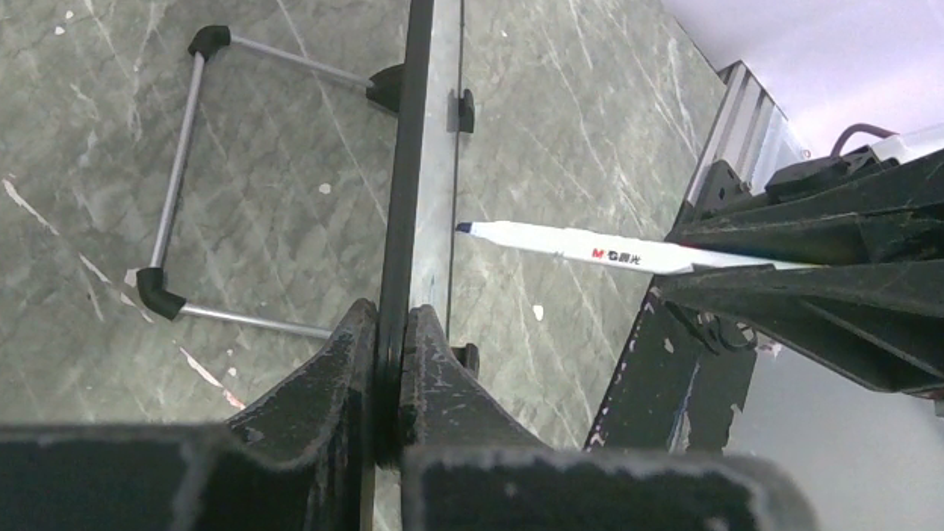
* **camera depth of the marker:** 199 mm
* **the marker side relative to gripper (left/right):** right
